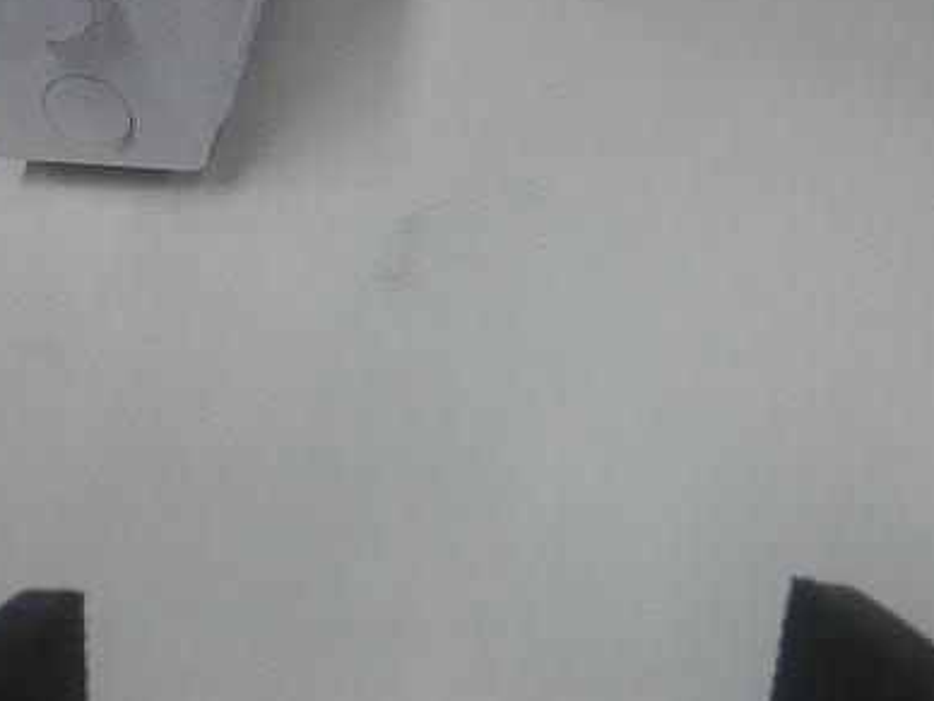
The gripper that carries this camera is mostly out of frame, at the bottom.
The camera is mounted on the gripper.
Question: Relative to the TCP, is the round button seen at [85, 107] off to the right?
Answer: No.

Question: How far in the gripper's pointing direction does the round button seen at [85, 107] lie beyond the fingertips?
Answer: Looks like 15.9 in.

